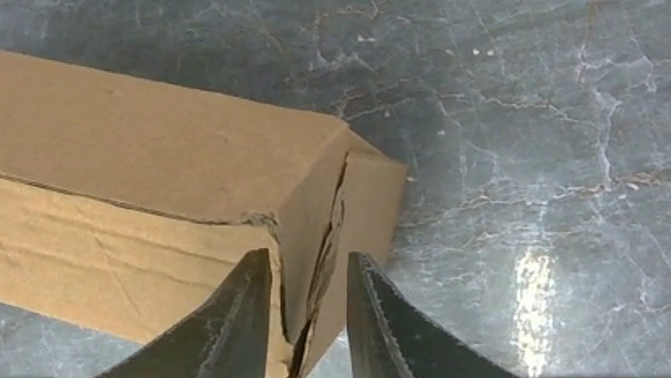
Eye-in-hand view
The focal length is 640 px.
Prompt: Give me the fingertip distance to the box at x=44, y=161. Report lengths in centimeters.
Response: 6.8 cm

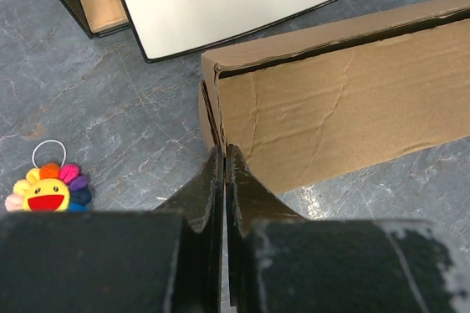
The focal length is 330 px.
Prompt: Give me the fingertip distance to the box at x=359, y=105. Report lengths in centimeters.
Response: 6.7 cm

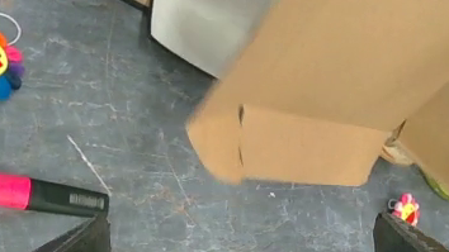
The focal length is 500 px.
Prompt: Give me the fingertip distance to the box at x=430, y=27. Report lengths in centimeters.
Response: 27.8 cm

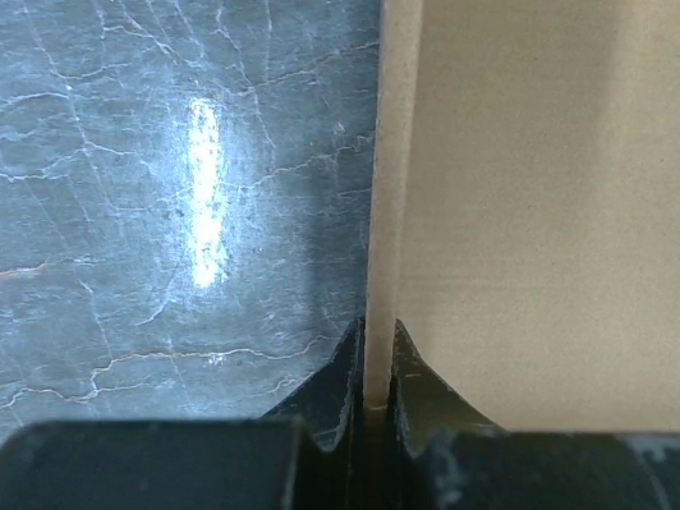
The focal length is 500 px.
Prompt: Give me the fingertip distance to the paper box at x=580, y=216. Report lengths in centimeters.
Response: 6.9 cm

